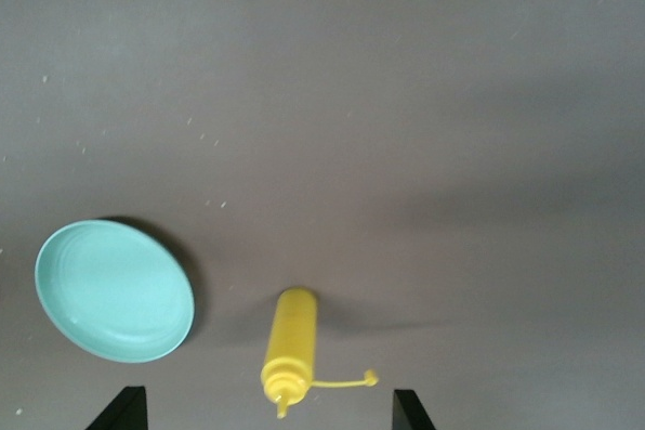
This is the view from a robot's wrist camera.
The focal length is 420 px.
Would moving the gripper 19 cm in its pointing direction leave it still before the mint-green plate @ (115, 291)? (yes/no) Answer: Yes
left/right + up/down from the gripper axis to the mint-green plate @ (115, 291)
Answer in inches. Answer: Left by 8.8 in, down by 1.7 in
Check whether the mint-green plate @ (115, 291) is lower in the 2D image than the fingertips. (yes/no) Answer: No
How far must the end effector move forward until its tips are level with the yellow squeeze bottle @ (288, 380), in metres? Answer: About 0.203 m
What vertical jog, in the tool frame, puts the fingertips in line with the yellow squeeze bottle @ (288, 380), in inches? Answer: Down by 3.4 in
